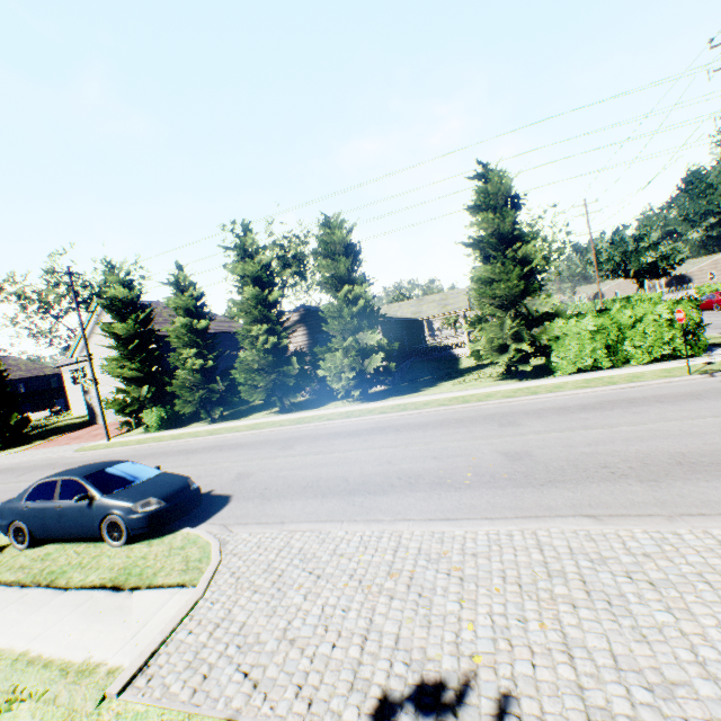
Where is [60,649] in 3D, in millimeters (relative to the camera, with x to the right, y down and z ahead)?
(-4102, 3948, 4926)

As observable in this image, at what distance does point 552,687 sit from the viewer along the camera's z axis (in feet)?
10.7

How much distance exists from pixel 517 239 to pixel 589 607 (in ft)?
54.5

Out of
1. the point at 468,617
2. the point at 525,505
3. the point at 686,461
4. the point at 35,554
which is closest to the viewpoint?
the point at 468,617

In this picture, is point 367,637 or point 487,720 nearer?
point 487,720

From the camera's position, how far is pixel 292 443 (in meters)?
14.3

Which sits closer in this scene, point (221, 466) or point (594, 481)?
point (594, 481)

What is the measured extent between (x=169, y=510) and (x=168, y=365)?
27.7 m

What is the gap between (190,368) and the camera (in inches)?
914

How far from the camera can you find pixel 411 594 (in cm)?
470

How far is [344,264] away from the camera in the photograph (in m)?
19.7

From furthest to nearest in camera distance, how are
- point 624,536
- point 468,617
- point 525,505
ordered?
point 525,505 > point 624,536 > point 468,617

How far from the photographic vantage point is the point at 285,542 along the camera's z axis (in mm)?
6691

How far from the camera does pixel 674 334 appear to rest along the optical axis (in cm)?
1631

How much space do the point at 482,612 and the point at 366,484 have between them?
466 centimetres

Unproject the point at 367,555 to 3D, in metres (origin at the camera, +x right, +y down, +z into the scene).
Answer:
(0.12, 3.13, 5.77)

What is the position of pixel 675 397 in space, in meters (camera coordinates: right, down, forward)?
(9.40, 1.09, 10.76)

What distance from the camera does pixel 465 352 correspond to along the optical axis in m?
32.3

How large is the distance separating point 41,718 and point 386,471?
22.5 feet

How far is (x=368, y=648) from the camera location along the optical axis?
405cm

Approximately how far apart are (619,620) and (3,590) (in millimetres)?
10110

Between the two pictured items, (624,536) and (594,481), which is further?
(594,481)

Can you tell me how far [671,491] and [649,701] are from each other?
404cm
